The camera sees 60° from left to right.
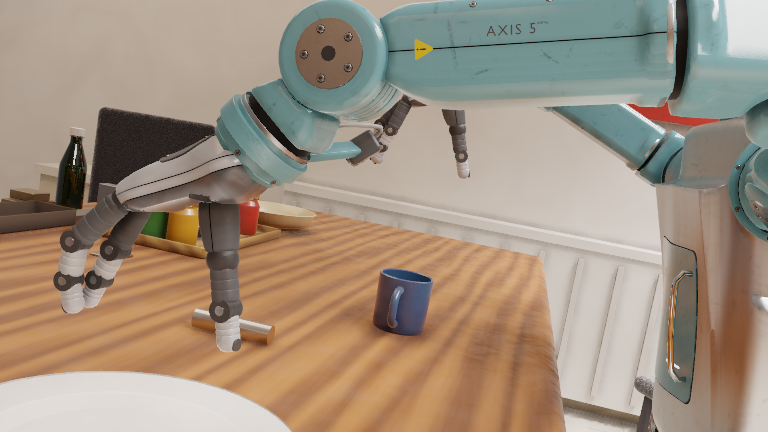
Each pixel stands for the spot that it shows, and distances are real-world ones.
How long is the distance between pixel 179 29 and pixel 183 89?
0.957ft

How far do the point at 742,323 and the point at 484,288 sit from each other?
70.3cm

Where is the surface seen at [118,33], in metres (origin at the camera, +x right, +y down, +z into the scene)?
(-1.331, -0.915, 3.308)

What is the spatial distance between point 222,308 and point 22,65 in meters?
3.581

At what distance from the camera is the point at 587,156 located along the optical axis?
2.865 m

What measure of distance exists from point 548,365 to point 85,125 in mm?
3102

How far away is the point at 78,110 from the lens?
3388 mm

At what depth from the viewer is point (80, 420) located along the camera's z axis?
52.9 cm

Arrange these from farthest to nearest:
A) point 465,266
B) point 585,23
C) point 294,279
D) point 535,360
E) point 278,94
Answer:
point 465,266, point 294,279, point 535,360, point 278,94, point 585,23

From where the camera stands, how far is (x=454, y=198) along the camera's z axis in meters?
3.003

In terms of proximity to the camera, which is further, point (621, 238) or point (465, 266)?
point (621, 238)

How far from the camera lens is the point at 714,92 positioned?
1.139 ft

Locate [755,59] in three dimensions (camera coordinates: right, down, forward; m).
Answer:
(0.187, -0.079, 0.332)

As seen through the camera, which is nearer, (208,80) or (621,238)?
(621,238)

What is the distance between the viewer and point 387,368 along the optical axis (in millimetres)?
791

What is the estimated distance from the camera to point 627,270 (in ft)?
8.922

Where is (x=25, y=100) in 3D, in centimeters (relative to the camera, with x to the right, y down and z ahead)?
(-187.6, -60.4, 345.2)

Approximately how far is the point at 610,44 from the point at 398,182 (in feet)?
8.885

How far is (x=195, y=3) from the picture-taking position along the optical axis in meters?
3.208

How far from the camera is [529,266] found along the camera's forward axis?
71.08 inches

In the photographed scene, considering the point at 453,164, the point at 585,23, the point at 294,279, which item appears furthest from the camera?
the point at 453,164

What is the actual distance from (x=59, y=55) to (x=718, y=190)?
3.439 m

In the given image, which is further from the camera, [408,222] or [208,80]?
[208,80]
